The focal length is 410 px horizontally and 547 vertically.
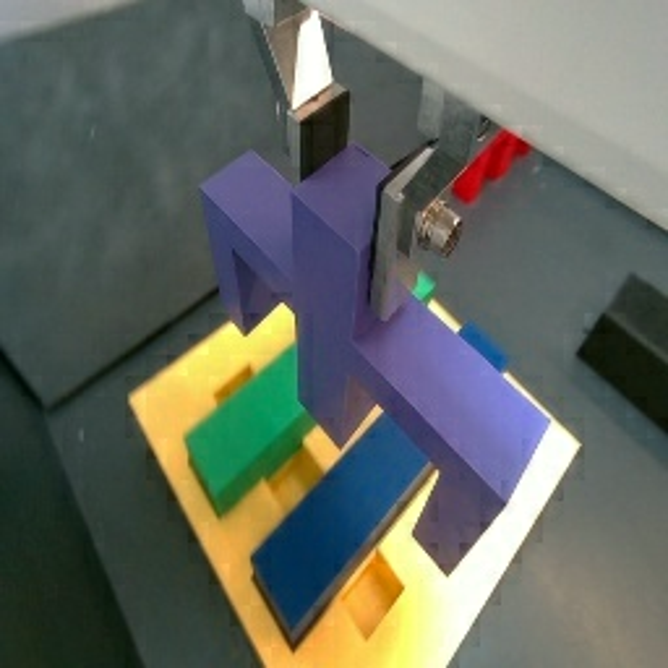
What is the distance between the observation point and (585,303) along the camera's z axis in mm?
437

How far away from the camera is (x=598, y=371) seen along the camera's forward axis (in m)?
0.391

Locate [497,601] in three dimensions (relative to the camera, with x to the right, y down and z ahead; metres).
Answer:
(0.122, 0.142, 0.289)

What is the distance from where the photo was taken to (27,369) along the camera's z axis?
32.8 cm

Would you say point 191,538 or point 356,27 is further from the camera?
point 191,538

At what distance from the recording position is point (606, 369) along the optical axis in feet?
1.259

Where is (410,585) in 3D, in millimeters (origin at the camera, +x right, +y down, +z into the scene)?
(50, 111, 240)

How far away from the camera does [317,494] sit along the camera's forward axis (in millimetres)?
235

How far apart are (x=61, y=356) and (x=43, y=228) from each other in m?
0.080

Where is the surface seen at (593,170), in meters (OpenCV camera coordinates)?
(0.042, -0.019, 0.063)

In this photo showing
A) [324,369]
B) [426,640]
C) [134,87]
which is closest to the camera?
[324,369]

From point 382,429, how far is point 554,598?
16.6cm

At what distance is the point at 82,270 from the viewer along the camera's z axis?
13.64 inches

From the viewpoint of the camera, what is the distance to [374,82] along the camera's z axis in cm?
50.2

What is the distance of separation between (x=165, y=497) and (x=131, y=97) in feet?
0.864

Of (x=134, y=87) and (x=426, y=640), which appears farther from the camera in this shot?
(x=134, y=87)

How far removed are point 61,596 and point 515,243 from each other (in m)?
0.488

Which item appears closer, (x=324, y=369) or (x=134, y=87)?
(x=324, y=369)

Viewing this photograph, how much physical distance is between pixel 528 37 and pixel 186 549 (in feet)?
1.007

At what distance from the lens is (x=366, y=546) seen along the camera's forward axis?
0.763ft

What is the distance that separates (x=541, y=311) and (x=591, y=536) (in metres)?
0.179

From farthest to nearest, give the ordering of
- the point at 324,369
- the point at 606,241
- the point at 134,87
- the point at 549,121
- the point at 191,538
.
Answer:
the point at 606,241, the point at 134,87, the point at 191,538, the point at 324,369, the point at 549,121

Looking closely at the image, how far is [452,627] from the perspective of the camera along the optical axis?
0.755 feet
